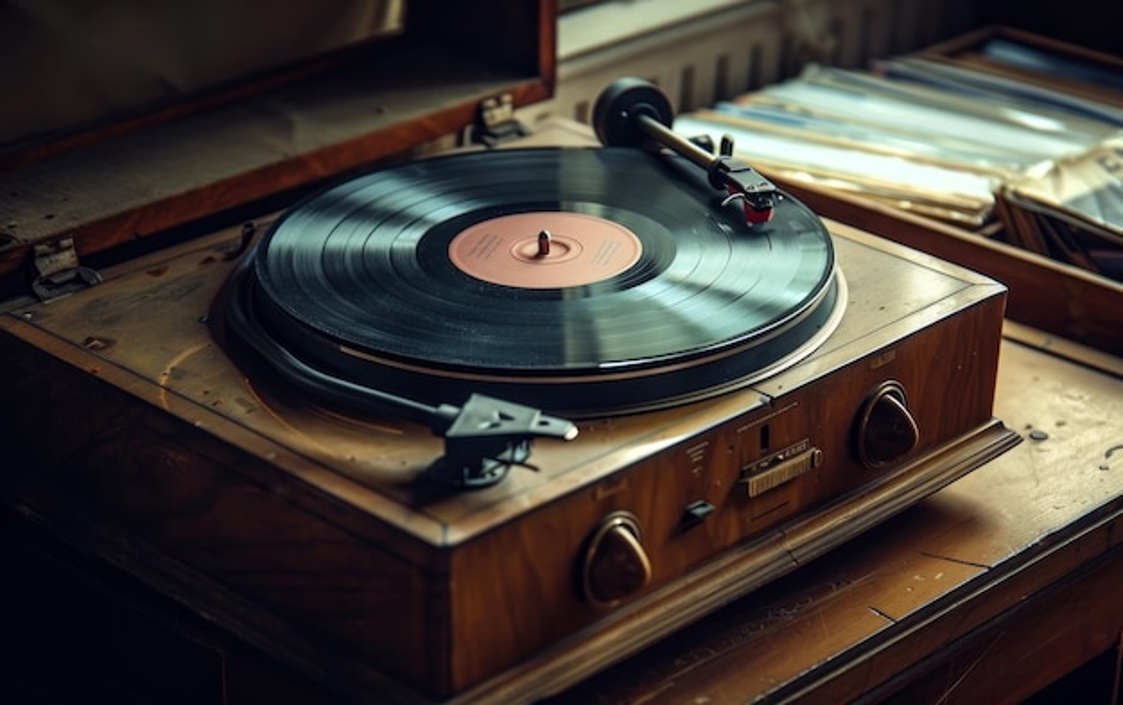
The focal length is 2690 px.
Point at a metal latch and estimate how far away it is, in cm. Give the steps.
Position in the image: (60, 269)
Endpoints: (33, 253), (92, 286)
Size in the image = sqrt((92 - 33)^2 + (286 - 253)^2) = 68 px
Real size ≈ 3.5 cm
Distance = focal length * real size / size in the image = 2690 * 3.5 / 68 = 138.5 cm
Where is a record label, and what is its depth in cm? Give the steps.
Position in the image: (544, 250)
Endpoints: (449, 252), (641, 248)
Size in the image = sqrt((641 - 449)^2 + (252 - 248)^2) = 192 px
Real size ≈ 10.0 cm
Distance = focal length * real size / size in the image = 2690 * 10.0 / 192 = 140.1 cm
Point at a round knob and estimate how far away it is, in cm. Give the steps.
Position in the image: (614, 560)
Endpoints: (605, 605), (625, 512)
Size in the image = sqrt((625 - 605)^2 + (605 - 512)^2) = 95 px
Real size ≈ 4.4 cm
Distance = focal length * real size / size in the image = 2690 * 4.4 / 95 = 124.6 cm
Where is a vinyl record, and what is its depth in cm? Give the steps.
Position in the image: (537, 282)
Endpoints: (241, 282), (838, 282)
Size in the image = 838 - 241 = 597 px
Real size ≈ 30.0 cm
Distance = focal length * real size / size in the image = 2690 * 30.0 / 597 = 135.2 cm
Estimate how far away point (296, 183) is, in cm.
154.3
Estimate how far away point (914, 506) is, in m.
1.446
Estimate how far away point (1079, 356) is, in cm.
159.7
